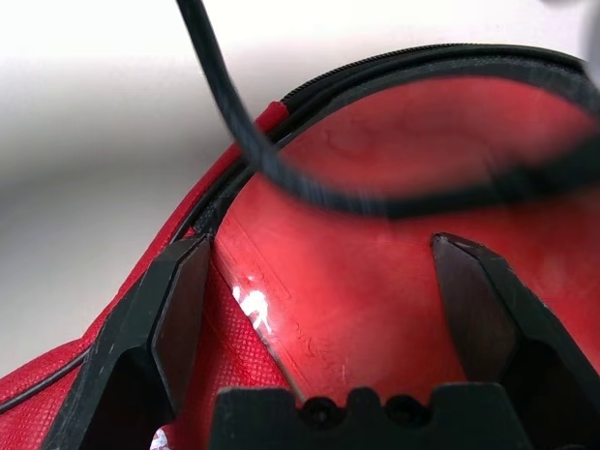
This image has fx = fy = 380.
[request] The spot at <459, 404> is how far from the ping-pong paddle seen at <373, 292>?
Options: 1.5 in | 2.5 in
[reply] 2.5 in
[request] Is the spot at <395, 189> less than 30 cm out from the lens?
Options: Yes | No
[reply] Yes
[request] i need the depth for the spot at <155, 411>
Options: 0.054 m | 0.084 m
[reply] 0.084 m
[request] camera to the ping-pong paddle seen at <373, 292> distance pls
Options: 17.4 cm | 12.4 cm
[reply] 12.4 cm
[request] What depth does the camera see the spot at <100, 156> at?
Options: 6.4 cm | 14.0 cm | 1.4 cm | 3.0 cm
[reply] 14.0 cm
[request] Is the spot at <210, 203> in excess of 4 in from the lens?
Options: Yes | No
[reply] Yes
